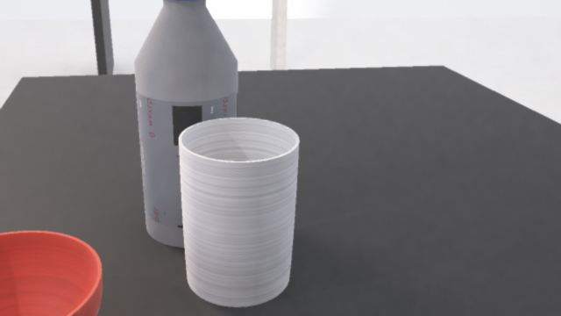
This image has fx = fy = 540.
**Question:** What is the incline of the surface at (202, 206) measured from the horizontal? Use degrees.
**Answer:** approximately 90°

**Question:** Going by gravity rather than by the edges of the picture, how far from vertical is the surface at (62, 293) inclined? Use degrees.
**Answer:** approximately 40°

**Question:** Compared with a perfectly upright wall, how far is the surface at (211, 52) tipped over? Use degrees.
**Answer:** approximately 30°

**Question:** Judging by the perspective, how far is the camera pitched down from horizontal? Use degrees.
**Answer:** approximately 24°

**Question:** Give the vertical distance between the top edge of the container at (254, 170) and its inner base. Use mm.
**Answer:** approximately 88 millimetres

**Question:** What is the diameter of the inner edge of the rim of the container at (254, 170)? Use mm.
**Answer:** approximately 64 millimetres

